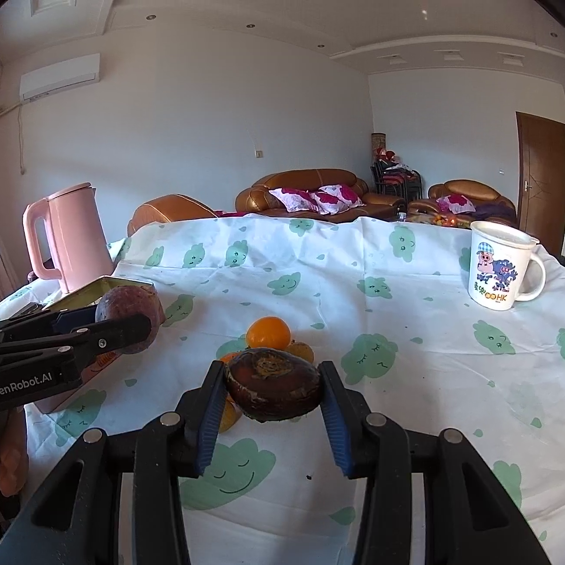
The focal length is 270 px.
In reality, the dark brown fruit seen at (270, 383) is 3.8 cm wide.
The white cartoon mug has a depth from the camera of 23.3 cm.
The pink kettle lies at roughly 39.8 cm from the camera.
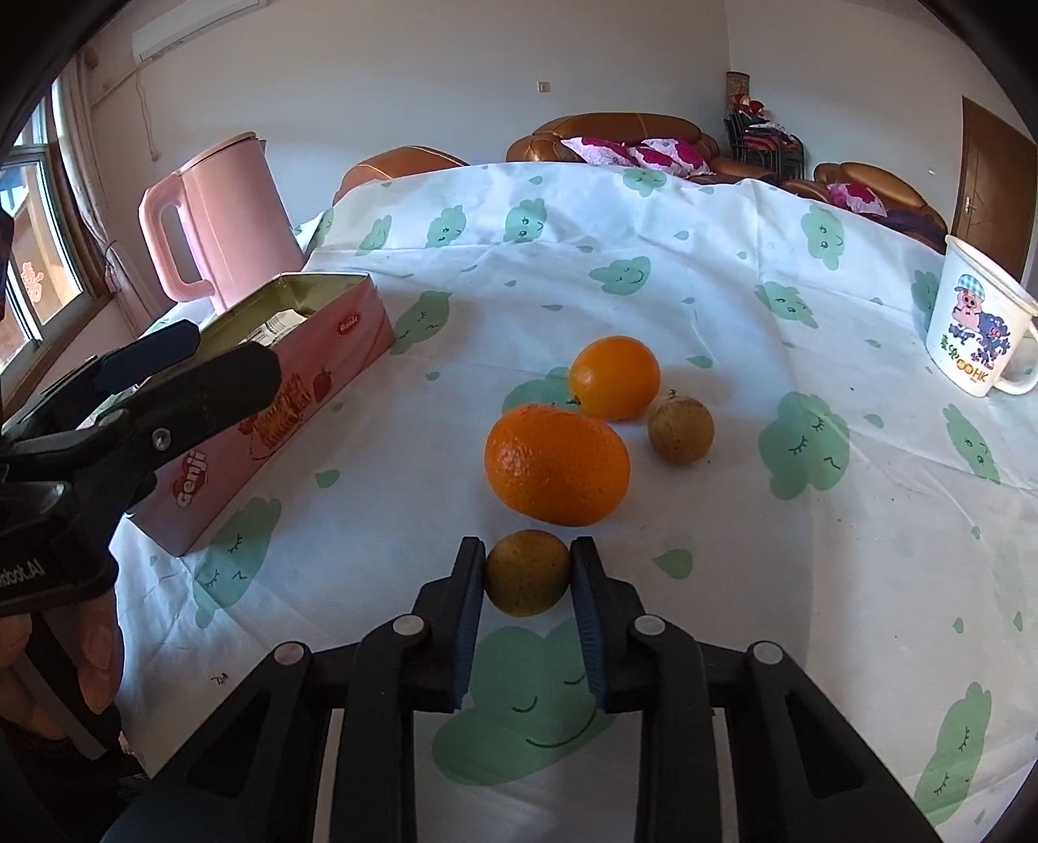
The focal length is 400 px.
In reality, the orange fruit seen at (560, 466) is 4.5 cm wide.
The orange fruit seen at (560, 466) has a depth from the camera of 10.9 cm.
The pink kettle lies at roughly 30.6 cm from the camera.
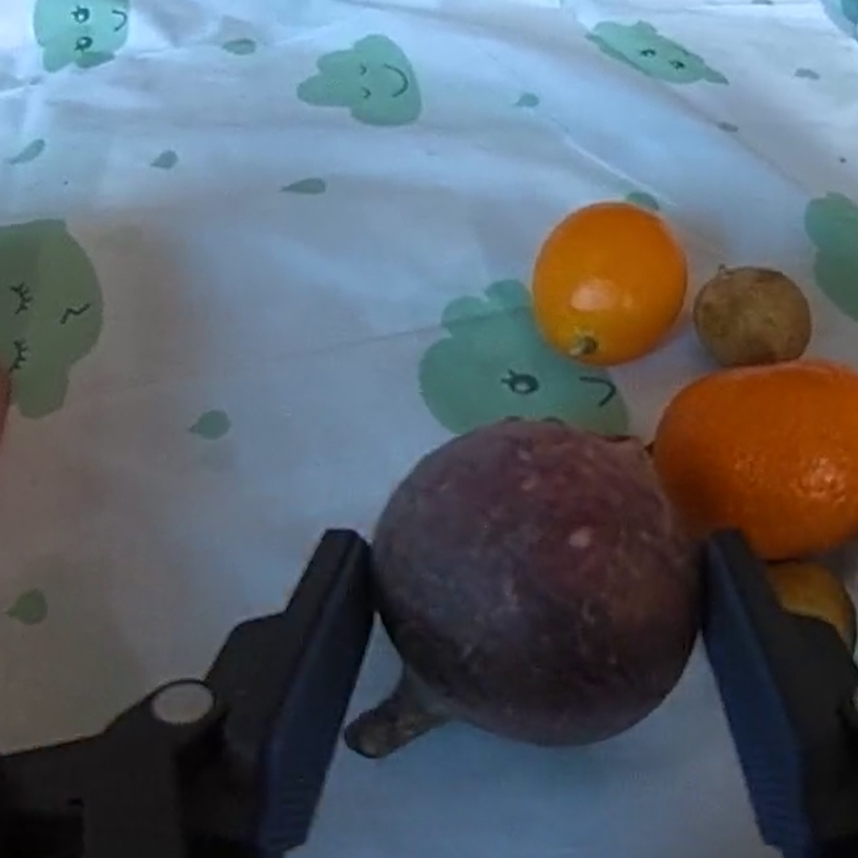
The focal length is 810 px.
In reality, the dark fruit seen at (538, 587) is 4.4 cm wide.
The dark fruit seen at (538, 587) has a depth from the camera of 9.7 cm.
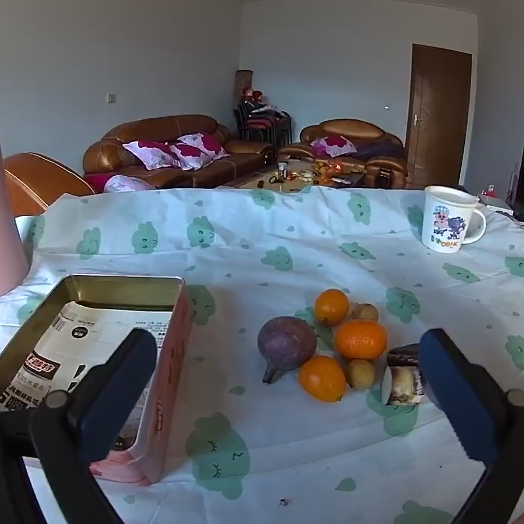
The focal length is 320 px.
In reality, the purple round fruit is 4.6 cm wide.
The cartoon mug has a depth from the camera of 46.7 cm.
